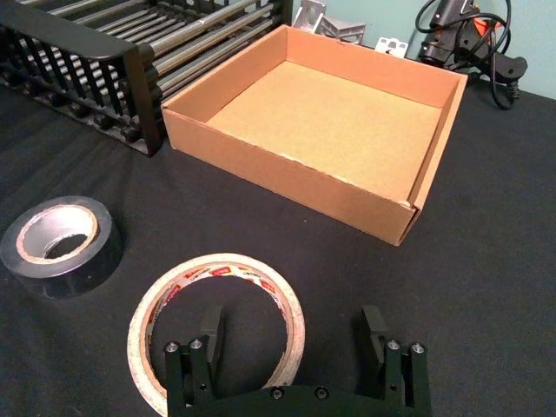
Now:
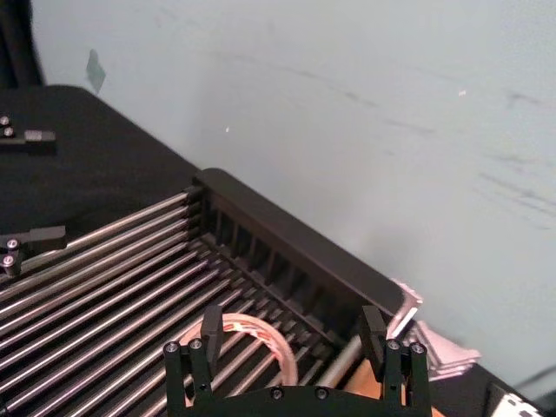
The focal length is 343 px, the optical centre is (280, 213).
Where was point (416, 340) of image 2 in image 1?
[324, 31]
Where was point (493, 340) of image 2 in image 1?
[379, 24]
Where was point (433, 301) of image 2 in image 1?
[338, 14]
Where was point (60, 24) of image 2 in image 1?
out of view
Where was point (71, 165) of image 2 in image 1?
out of view
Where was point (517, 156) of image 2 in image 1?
out of view
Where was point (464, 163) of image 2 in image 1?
out of view
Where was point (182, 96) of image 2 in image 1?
out of view
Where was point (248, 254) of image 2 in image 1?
out of view
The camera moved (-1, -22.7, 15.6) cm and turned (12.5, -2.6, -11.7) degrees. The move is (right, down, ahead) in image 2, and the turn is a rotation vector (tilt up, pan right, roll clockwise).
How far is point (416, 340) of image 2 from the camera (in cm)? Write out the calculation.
In image 1: (324, 31)
Lens distortion: small
Corrected for the turn = (324, 31) rotated by (-12.5, 2.6, 11.7) degrees = (362, 130)
Shift in y = 130 − 340 = -210 px
Pixels from centre = 130 − 213 = -83 px
Depth = (focal length × move down − pixels from centre × move ahead) ÷ shift = (343 × (-22.7) − (-83) × 15.6) ÷ (-210) = (-7786.1 − (-1294.8)) ÷ (-210) = -6491.3 ÷ (-210) = 30.9 cm
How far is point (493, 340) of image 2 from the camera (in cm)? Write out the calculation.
In image 1: (379, 24)
Lens distortion: small
Corrected for the turn = (379, 24) rotated by (-12.5, 2.6, 11.7) degrees = (414, 133)
Shift in y = 133 − 340 = -207 px
Pixels from centre = 133 − 213 = -80 px
Depth = (focal length × move down − pixels from centre × move ahead) ÷ shift = (343 × (-22.7) − (-80) × 15.6) ÷ (-207) = (-7786.1 − (-1248)) ÷ (-207) = -6538.1 ÷ (-207) = 31.6 cm
